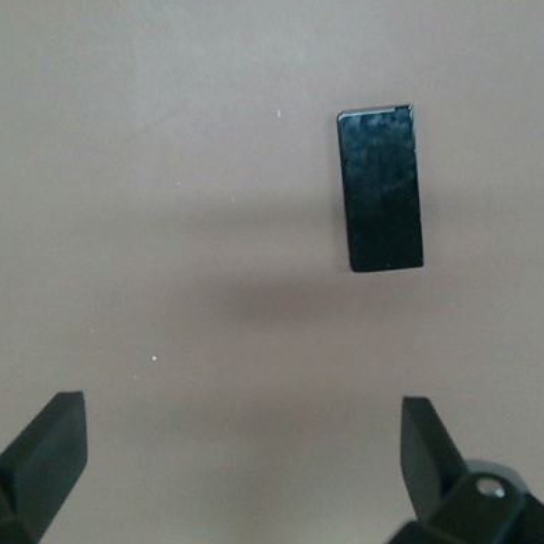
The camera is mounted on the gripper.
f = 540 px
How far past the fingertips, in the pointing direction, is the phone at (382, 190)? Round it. Close to 36 cm.
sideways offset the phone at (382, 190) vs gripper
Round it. For the phone at (382, 190): 11 cm to the right.
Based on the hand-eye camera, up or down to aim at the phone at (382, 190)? Shift up.
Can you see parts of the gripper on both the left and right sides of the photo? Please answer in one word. Yes
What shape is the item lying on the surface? A flat rectangle
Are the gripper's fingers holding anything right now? No, nothing is between the gripper's fingers.
